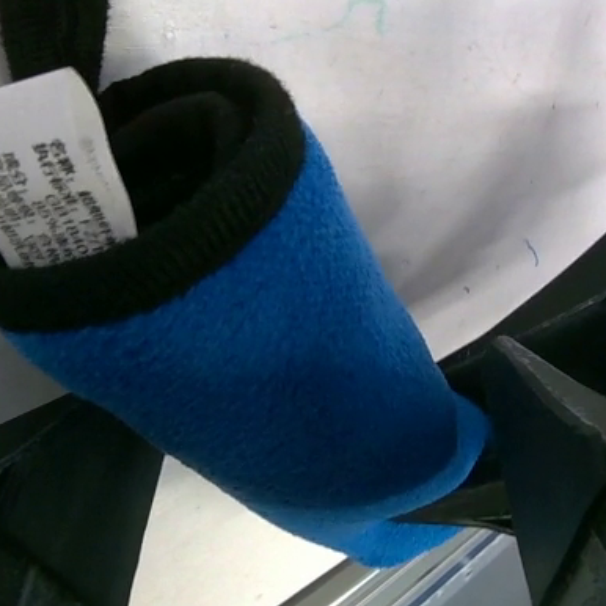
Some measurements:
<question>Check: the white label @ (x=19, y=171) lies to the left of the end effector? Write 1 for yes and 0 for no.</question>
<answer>1</answer>
